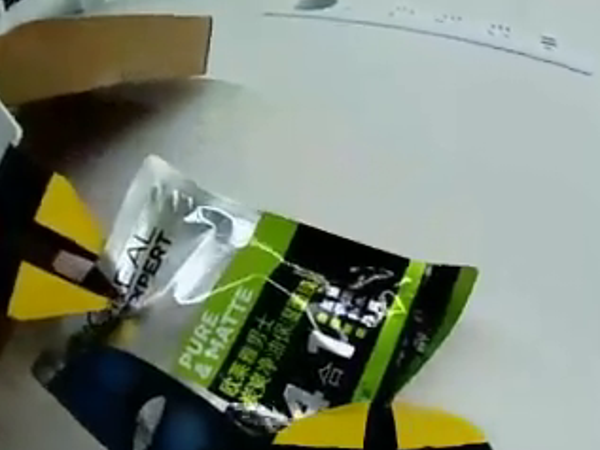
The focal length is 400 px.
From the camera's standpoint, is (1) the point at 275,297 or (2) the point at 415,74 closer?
(1) the point at 275,297

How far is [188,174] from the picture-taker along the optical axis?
0.209 metres

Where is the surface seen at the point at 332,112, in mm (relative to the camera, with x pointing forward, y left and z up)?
(221, -17, 64)

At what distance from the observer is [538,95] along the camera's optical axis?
0.683ft

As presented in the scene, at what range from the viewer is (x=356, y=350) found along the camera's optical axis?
0.441ft

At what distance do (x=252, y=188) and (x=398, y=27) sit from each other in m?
0.195

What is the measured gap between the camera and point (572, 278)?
0.433 ft

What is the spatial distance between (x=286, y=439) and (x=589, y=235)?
5.92 inches

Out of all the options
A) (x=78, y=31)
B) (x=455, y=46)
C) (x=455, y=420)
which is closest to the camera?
(x=455, y=420)

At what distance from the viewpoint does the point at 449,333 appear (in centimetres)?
13.1

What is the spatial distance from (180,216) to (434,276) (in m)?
0.105

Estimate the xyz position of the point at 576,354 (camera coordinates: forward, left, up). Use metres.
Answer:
(0.113, -0.098, -0.048)

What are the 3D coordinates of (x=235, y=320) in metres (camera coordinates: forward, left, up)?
(0.150, 0.026, -0.036)

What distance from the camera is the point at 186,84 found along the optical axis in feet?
0.902

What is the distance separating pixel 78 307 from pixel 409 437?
0.130 metres

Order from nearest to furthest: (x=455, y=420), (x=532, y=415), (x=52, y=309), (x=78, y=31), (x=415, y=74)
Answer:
(x=455, y=420), (x=532, y=415), (x=52, y=309), (x=78, y=31), (x=415, y=74)

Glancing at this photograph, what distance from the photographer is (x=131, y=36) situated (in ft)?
0.610

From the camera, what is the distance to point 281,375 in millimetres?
137

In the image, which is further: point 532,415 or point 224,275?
point 224,275

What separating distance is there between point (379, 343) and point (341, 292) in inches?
0.96

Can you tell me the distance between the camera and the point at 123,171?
0.731ft

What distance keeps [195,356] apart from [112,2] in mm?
621

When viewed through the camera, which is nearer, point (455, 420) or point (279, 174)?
point (455, 420)
